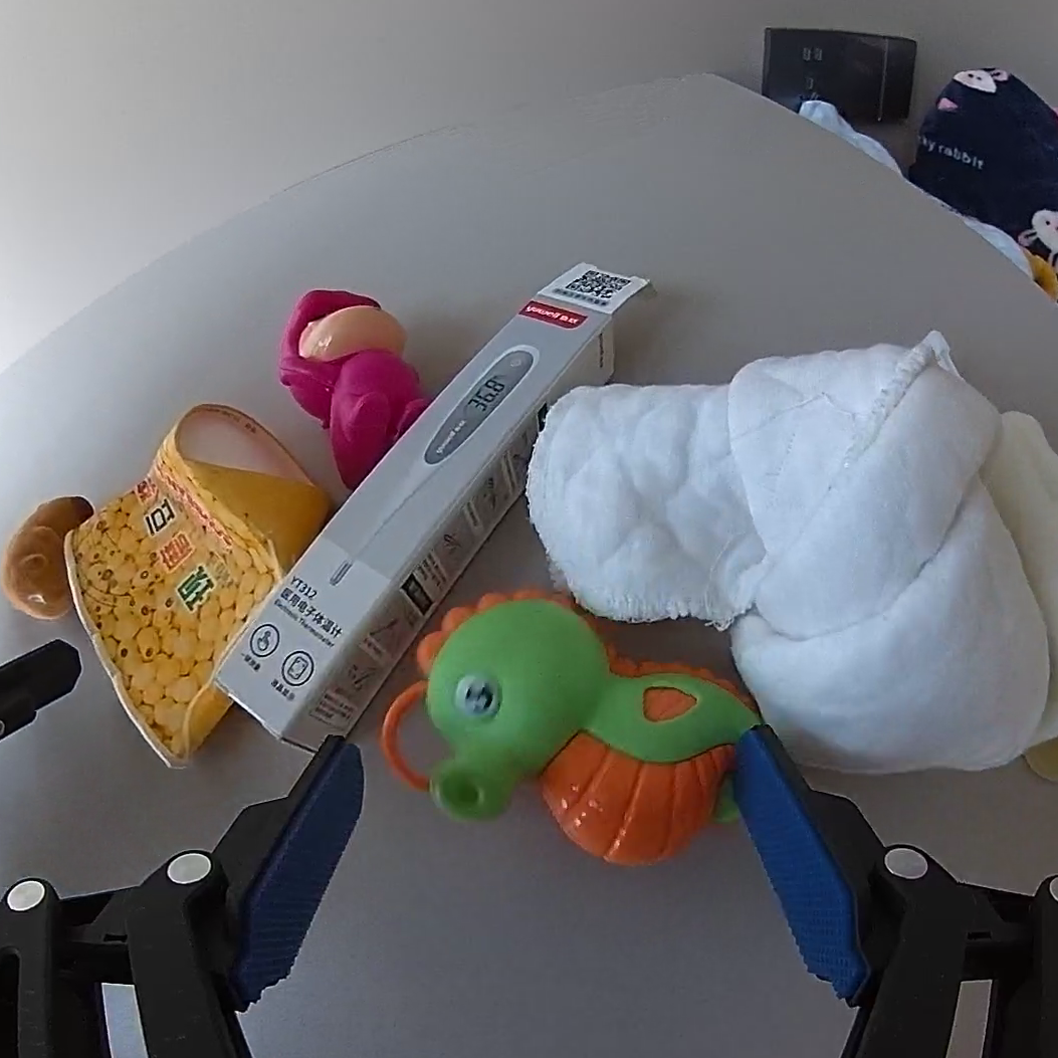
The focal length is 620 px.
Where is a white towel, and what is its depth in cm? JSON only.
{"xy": [849, 512], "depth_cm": 9.0}
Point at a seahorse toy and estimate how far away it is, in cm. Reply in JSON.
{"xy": [626, 749], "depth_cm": 11.5}
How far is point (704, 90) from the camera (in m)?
0.293
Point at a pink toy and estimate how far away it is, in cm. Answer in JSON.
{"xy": [342, 368], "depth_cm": 16.0}
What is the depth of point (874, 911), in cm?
6.5
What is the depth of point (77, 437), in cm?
21.8
